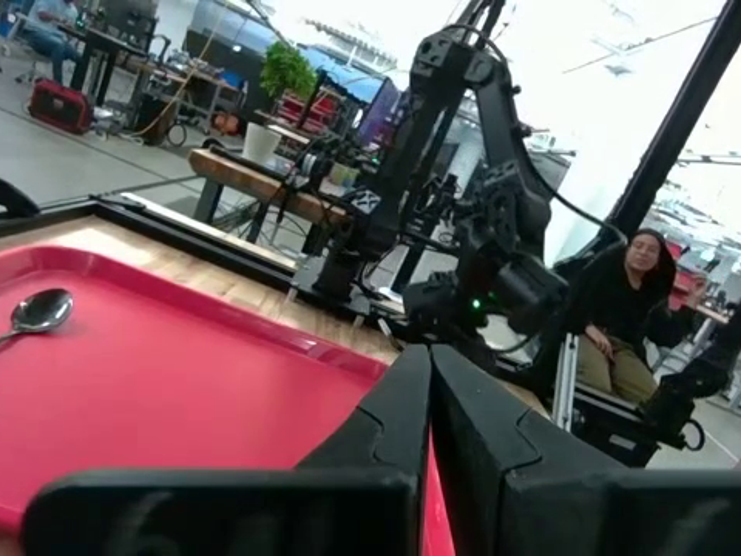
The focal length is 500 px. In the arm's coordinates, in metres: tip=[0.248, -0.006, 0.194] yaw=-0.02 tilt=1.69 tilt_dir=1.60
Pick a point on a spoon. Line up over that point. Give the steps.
Spoon: at (39, 315)
Where the gripper would land: below the image
Offset right in the image: about -0.254 m
Offset up in the image: about 0.300 m
Image right, in the arm's axes = (cos(yaw), sin(yaw)) = (cos(-0.02), sin(-0.02)) = (1.000, -0.020)
Image up, in the arm's axes = (-sin(yaw), cos(yaw)) = (0.020, 1.000)
Move = offset right * image right + offset up * image up = -0.254 * (1.000, -0.020) + 0.300 * (0.020, 1.000) = (-0.248, 0.305) m
Goal = tip + move = (0.248, -0.006) + (-0.248, 0.305) = (0.000, 0.299) m
Length of the move = sqrt((-0.248)^2 + 0.305^2) = 0.393 m
Lined up before moving (within 0.02 m)? 0.393 >= 0.02, so no
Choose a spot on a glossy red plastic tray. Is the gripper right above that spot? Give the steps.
Glossy red plastic tray: at (170, 383)
Where the gripper would land: below the image
Offset right in the image: about -0.132 m
Offset up in the image: about 0.303 m
Image right, in the arm's axes = (cos(yaw), sin(yaw)) = (cos(-0.02), sin(-0.02)) = (1.000, -0.020)
Image up, in the arm's axes = (-sin(yaw), cos(yaw)) = (0.020, 1.000)
Move = offset right * image right + offset up * image up = -0.132 * (1.000, -0.020) + 0.303 * (0.020, 1.000) = (-0.126, 0.306) m
Goal = tip + move = (0.248, -0.006) + (-0.126, 0.306) = (0.122, 0.300) m
Length of the move = sqrt((-0.126)^2 + 0.306^2) = 0.331 m
Lined up (within 0.02 m)? 0.331 >= 0.02, so no
